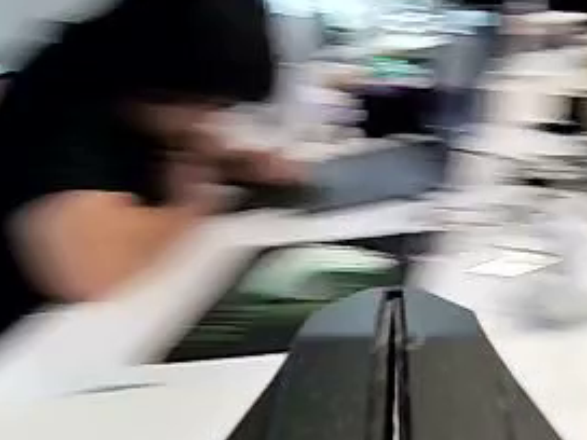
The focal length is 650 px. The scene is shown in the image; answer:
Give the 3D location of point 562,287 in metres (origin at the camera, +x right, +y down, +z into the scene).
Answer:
(0.209, 0.053, 0.484)

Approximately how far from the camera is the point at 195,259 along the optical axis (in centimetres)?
82.4

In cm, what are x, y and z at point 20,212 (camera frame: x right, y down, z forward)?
(-30.3, -0.6, 79.4)

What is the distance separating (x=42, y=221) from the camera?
2.524ft

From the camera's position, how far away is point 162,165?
957 mm

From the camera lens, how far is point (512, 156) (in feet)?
3.32

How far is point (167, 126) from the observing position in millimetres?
942

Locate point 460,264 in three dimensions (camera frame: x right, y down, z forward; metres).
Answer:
(0.172, 0.046, 0.655)

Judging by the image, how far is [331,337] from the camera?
79 mm

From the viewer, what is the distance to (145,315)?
0.69 meters

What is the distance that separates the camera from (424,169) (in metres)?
0.99

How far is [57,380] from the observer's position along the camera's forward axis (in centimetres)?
58.8
